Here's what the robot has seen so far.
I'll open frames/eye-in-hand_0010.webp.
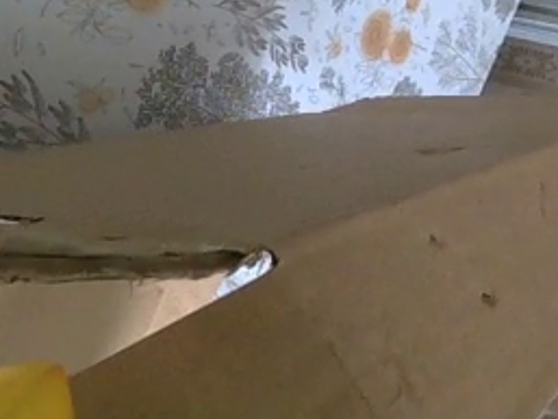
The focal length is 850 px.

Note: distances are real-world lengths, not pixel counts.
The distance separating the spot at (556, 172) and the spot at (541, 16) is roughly 66.6cm.
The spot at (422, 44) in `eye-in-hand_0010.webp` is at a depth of 69.3cm.
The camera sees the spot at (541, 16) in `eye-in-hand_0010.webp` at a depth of 84.3cm.
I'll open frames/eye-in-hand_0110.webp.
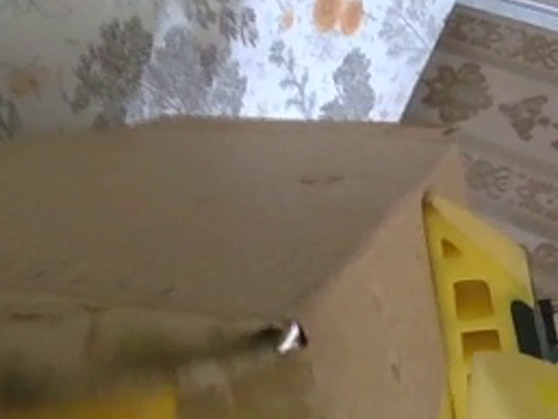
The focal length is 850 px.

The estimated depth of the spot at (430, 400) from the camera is 19.0cm.
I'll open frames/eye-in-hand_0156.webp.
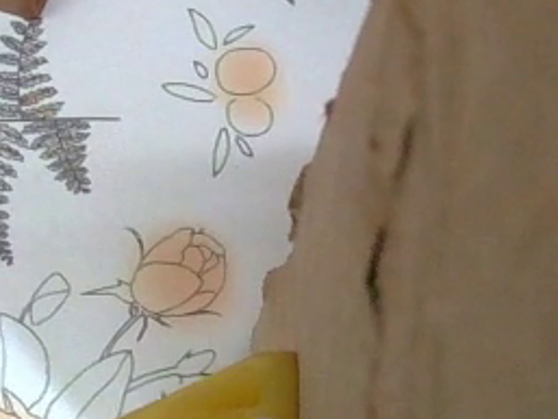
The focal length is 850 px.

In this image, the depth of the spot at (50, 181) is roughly 17.1cm.
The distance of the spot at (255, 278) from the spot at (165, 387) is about 2.6cm.
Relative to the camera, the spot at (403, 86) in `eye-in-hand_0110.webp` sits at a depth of 75.8cm.
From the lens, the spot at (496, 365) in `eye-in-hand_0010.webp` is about 16.9cm away.
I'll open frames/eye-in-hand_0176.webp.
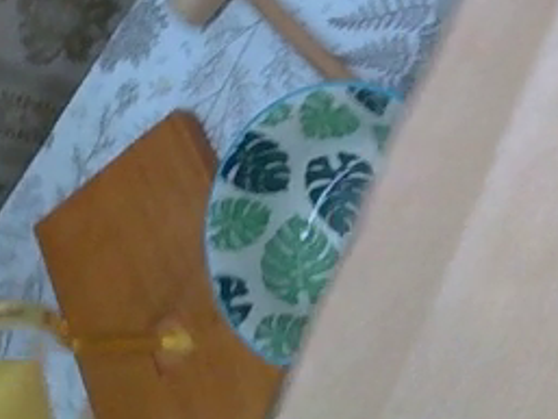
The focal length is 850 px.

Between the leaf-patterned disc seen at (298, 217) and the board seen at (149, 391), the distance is 11.9cm.
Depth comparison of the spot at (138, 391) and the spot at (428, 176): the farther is the spot at (138, 391).
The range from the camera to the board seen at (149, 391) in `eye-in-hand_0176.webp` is 44.3cm.
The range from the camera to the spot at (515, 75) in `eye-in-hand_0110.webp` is 81.3cm.
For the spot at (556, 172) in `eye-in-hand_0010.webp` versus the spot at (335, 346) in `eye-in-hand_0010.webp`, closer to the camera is the spot at (335, 346) in `eye-in-hand_0010.webp`.
